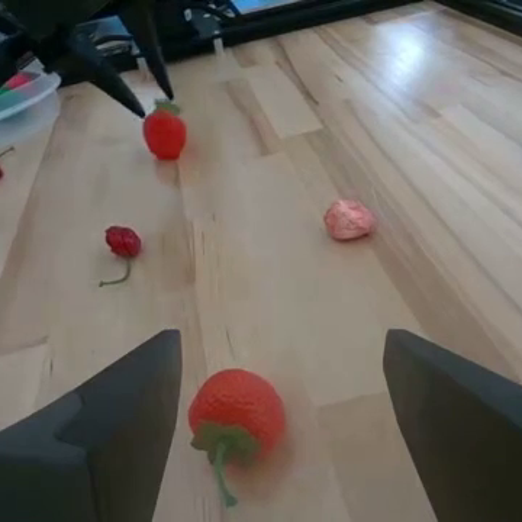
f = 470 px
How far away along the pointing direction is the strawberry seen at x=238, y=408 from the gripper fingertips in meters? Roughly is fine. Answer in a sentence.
The approach-axis offset between the TCP and the strawberry seen at x=238, y=408 is 0.06 meters.
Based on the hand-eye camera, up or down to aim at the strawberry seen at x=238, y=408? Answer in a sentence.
Seen from the hand camera, aiming at the strawberry seen at x=238, y=408 calls for a shift down.
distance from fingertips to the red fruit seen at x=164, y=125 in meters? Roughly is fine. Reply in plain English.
Straight-line range from the fingertips to the red fruit seen at x=164, y=125: 0.34 meters.
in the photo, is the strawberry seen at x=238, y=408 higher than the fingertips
No.
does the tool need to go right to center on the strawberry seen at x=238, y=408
No.
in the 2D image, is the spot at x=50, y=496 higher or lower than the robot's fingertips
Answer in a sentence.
In the 2D image, the spot at x=50, y=496 appears lower than the robot's fingertips.
